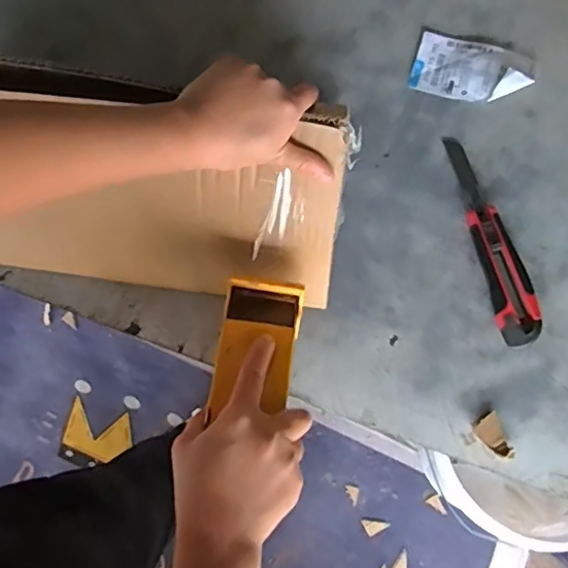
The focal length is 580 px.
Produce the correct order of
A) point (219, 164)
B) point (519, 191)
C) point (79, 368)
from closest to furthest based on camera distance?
1. point (219, 164)
2. point (519, 191)
3. point (79, 368)

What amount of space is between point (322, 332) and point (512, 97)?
328 millimetres

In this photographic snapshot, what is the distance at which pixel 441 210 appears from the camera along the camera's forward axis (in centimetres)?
57.5

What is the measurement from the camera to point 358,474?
1.231 meters

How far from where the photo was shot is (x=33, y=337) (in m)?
1.330

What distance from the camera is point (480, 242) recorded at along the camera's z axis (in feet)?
1.831

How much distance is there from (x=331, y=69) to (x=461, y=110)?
153 millimetres

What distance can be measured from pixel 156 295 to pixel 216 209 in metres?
0.134

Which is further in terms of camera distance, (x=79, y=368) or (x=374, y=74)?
(x=79, y=368)

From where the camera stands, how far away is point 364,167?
596 mm

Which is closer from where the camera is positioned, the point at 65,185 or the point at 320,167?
the point at 65,185

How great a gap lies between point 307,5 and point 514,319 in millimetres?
429

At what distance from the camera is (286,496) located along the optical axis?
38.0 centimetres

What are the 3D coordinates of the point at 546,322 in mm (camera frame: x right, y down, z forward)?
(243, 34, 534)

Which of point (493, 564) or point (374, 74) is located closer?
point (374, 74)

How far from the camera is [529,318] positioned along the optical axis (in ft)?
1.718

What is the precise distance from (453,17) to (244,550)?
593mm

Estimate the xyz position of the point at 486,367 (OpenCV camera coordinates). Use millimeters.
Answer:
(183, 74, 526)

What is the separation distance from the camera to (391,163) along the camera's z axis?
598 millimetres

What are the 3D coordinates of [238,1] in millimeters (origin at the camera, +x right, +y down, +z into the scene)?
(-55, -340, 664)

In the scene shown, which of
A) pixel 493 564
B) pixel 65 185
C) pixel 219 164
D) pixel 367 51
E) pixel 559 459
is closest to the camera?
pixel 65 185

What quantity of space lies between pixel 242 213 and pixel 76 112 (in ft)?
0.562

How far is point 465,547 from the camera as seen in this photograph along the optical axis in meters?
1.164
